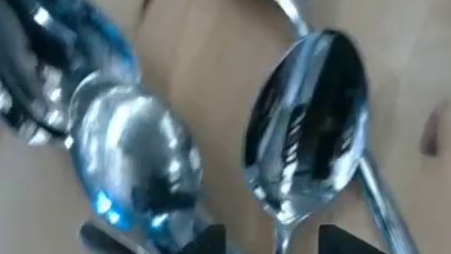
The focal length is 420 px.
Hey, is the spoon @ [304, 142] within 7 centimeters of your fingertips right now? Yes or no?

yes

